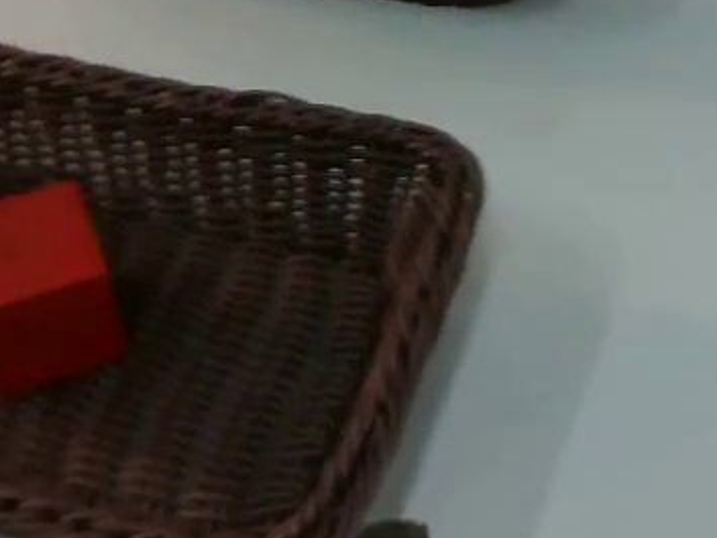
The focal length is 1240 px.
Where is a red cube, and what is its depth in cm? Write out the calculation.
Position in the image: (29, 284)
Endpoints: (3, 201), (62, 377)
Span in the image = sqrt((62 - 3)**2 + (377 - 201)**2) = 186 px
Physical span ~ 6.7 cm
Depth = focal length * physical span / span in the image = 1240 * 6.7 / 186 = 44.7 cm
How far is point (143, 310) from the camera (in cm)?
48.4
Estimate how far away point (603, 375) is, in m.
0.472
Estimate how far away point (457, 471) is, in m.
0.445
